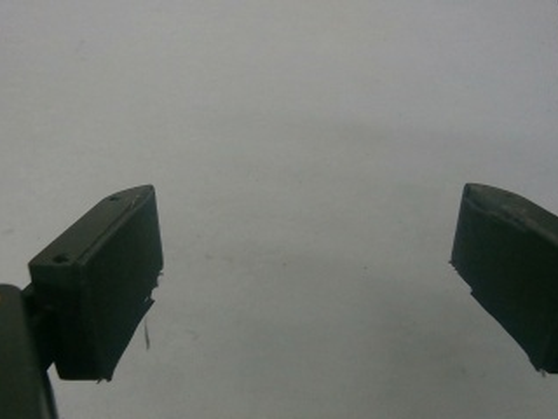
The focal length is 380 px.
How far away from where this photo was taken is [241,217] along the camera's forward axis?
0.145 m

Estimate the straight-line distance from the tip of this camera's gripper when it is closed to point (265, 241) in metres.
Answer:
0.031

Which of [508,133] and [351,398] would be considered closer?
[351,398]

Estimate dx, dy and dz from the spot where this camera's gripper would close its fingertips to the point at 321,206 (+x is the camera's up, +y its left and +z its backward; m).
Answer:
(0.007, -0.007, -0.033)

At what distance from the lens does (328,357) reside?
12.0 cm

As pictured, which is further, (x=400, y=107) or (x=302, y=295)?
(x=400, y=107)

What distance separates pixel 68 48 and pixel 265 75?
10.9cm

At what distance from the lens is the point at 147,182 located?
15.6 centimetres

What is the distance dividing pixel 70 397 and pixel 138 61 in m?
0.152

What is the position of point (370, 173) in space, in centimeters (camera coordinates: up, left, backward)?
(1.4, -3.7, -15.1)

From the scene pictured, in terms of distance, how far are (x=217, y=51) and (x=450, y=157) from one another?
4.84 inches

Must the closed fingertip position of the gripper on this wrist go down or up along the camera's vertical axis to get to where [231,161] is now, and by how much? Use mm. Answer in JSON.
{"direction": "up", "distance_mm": 26}

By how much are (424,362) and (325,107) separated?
109 millimetres

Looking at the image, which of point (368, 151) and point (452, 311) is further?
point (368, 151)

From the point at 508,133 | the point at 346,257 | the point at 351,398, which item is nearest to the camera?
the point at 351,398

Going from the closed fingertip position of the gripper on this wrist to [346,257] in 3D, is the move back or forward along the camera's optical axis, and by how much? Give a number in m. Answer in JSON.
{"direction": "forward", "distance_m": 0.023}

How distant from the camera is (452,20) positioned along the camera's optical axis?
19.3cm

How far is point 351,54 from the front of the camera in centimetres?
18.4

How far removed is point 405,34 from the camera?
0.189 m

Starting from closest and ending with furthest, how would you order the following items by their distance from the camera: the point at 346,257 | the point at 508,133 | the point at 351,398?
1. the point at 351,398
2. the point at 346,257
3. the point at 508,133

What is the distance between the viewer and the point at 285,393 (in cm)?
11.5

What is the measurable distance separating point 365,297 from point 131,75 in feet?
0.497

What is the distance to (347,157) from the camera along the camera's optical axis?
15.6 cm

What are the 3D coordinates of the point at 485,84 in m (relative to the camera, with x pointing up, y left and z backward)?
(0.057, -0.094, -0.171)

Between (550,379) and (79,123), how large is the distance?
0.205 m

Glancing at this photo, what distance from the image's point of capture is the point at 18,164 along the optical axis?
164mm

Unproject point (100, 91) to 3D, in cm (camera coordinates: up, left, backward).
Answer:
(5.7, 8.6, -18.2)
